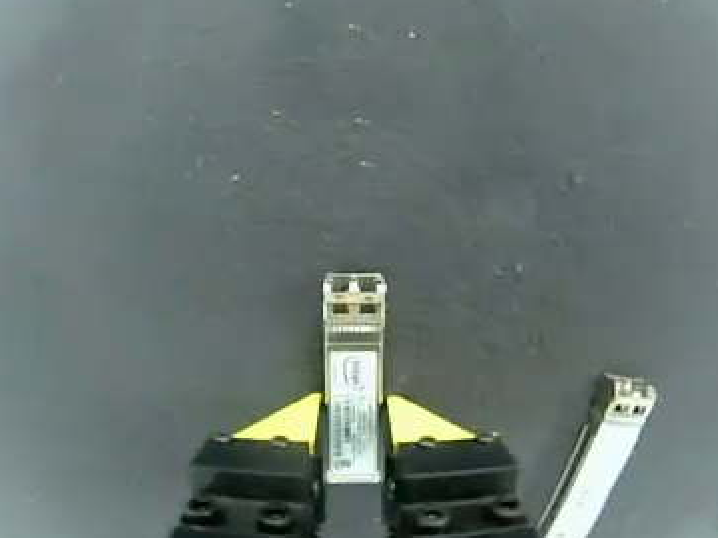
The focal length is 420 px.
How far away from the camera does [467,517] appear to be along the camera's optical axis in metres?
0.067

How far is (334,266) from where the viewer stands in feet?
0.357

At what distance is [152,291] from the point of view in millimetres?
115

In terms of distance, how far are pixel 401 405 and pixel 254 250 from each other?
0.056 m

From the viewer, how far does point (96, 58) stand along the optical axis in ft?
0.374

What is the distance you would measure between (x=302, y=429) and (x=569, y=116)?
0.105 metres

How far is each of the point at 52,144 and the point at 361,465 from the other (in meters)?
0.148

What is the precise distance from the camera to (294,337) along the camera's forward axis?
0.365ft

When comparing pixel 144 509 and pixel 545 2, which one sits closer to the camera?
pixel 545 2

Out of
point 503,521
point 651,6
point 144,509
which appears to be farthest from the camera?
point 144,509

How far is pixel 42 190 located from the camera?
0.392 feet

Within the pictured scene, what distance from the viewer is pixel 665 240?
97mm

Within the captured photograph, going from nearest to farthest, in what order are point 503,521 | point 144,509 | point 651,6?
1. point 503,521
2. point 651,6
3. point 144,509

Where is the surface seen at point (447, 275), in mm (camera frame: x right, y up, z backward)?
(23, -2, -106)

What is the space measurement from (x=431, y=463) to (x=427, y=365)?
0.112 ft

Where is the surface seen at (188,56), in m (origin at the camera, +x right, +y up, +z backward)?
(-0.053, 0.065, -0.110)

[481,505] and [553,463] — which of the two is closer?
[481,505]

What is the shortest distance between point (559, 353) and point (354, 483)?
0.213 feet

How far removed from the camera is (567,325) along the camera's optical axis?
0.102 meters

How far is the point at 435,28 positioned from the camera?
0.332ft

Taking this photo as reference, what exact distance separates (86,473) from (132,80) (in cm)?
14.7

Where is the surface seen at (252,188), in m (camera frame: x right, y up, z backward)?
(-0.029, 0.022, -0.110)
